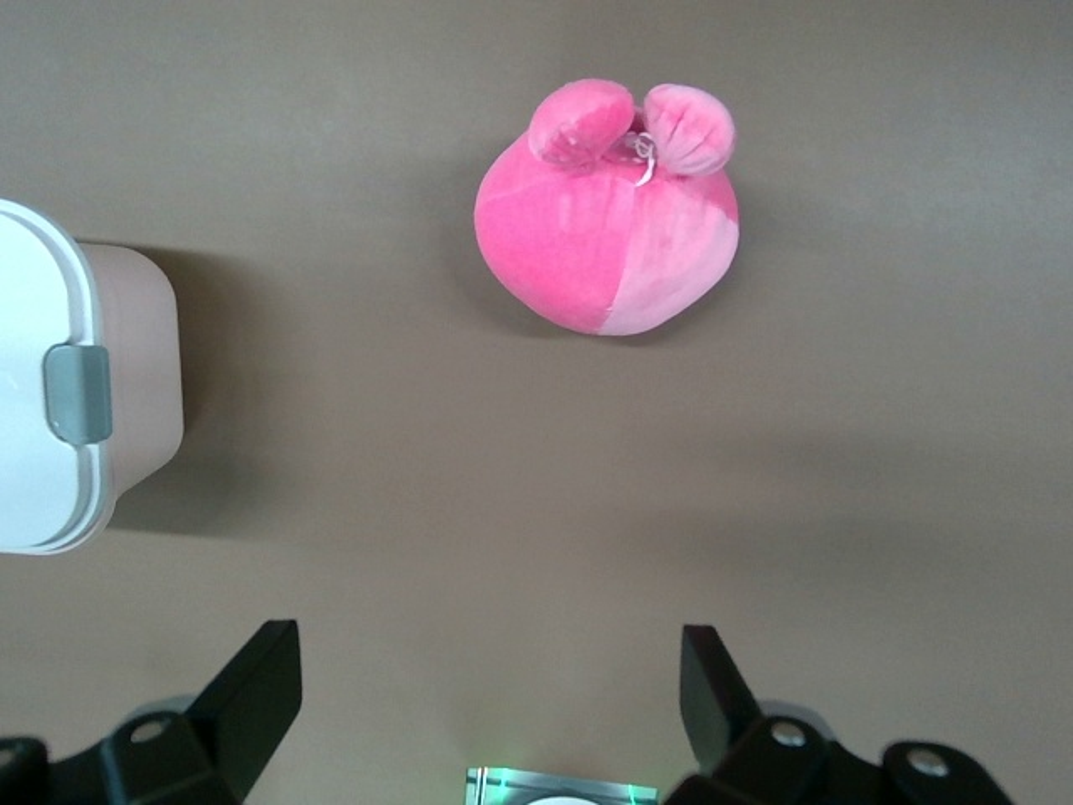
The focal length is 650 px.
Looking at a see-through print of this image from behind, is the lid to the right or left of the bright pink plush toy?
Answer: Right
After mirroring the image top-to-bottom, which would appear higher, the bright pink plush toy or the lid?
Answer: The lid
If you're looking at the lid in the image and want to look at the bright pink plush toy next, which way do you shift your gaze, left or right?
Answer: Right
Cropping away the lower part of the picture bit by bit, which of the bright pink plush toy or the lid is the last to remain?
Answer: The bright pink plush toy
